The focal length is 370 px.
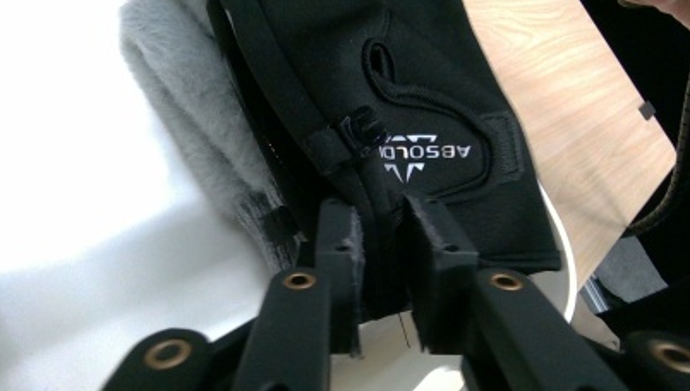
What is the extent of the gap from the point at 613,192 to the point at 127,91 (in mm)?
455

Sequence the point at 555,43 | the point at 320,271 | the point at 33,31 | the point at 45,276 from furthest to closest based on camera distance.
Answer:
the point at 555,43, the point at 33,31, the point at 45,276, the point at 320,271

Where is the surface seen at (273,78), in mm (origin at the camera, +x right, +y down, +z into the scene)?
(-18, -30, 97)

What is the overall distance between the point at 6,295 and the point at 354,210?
0.14 m

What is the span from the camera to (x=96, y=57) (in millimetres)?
186

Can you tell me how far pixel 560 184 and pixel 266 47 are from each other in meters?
0.34

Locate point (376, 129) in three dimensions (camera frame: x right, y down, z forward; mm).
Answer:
(8, -17, 97)

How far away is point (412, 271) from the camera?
0.09 meters

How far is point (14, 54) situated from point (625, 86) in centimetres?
66.2

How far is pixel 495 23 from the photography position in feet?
1.33

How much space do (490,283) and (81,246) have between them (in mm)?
163

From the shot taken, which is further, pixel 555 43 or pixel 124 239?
pixel 555 43

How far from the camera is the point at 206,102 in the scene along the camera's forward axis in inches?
5.92

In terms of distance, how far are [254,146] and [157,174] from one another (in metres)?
0.06

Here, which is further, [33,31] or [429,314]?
[33,31]

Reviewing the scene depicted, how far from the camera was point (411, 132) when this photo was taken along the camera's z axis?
0.343 ft

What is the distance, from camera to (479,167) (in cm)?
10.7

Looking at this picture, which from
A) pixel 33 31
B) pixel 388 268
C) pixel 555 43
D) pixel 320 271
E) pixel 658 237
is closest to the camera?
pixel 320 271

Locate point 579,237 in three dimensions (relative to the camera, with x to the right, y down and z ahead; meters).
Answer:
(0.214, 0.039, 0.337)

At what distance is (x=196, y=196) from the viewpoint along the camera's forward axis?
18.6cm

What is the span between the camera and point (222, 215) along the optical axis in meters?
0.19

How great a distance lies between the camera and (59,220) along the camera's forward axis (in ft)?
0.51

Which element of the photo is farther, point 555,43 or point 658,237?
point 658,237
